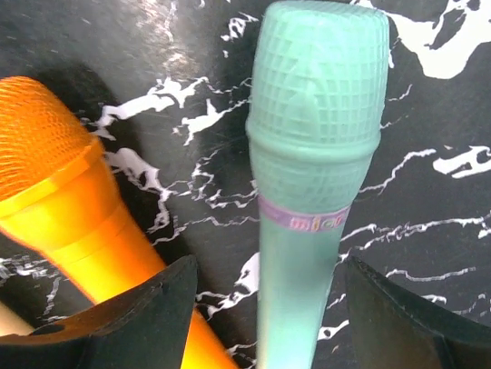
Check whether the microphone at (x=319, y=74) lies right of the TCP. Yes.
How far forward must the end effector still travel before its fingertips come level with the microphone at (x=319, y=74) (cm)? 1.3 cm more.
